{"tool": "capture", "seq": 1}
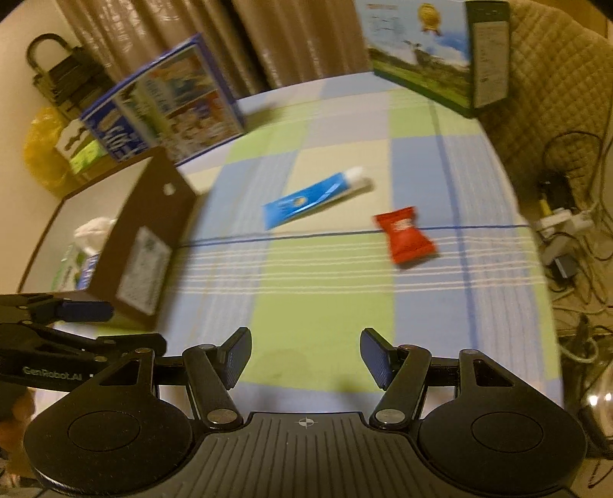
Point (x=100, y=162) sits 1049 millimetres from the camera.
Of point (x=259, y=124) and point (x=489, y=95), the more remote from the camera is point (x=259, y=124).
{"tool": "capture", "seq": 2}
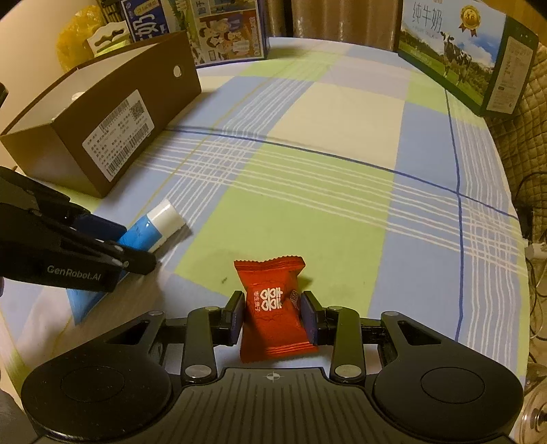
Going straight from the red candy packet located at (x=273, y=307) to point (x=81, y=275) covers 104 millimetres.
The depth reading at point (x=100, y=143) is 223 millimetres.
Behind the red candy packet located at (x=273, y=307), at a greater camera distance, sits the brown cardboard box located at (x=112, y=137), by 106 millimetres.
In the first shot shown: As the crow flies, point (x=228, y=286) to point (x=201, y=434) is 297 millimetres.
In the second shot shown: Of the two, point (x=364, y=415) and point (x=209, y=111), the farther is point (x=209, y=111).
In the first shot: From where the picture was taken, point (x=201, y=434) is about 52 millimetres away.
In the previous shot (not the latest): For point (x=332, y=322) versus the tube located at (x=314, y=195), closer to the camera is point (x=332, y=322).
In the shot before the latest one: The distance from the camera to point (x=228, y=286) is 340 millimetres.
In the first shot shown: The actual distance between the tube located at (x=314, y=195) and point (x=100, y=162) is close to 1278 millimetres.
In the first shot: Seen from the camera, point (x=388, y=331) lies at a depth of 254 millimetres.
